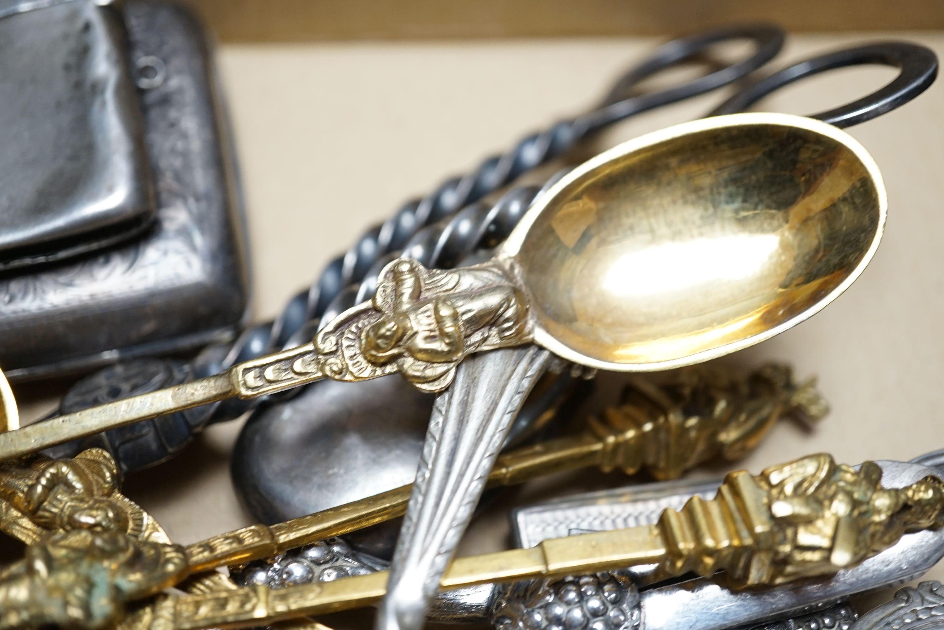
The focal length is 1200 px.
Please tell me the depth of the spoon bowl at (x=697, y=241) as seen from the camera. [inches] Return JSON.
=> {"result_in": 7.5}
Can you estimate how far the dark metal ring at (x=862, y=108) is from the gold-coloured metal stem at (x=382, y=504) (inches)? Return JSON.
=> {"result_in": 3.7}
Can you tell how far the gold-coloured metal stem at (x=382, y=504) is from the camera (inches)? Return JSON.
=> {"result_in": 6.8}
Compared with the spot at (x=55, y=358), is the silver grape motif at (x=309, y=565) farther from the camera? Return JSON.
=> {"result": false}
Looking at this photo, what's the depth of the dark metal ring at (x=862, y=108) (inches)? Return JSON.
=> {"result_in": 7.3}
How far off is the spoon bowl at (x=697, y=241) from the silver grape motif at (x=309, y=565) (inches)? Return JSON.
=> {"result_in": 3.1}
